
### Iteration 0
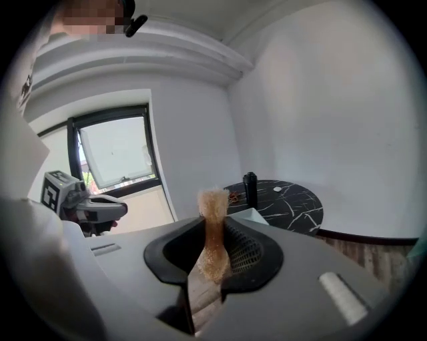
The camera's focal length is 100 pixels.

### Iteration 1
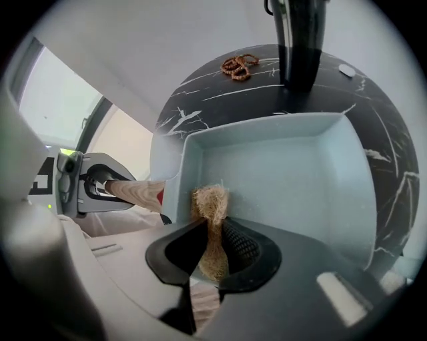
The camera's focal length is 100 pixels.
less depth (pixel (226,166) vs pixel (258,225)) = Pixel (258,225)
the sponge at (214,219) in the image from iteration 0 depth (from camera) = 4.0 in
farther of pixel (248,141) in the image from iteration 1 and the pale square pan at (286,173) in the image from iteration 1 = Pixel (248,141) in the image from iteration 1
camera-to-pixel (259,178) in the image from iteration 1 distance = 4.3 in
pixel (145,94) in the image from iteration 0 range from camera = 29.1 in
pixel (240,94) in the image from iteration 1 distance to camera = 6.6 in
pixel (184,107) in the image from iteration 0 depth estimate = 37.1 in
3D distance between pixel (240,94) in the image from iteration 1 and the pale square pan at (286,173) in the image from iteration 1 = 6.7 in
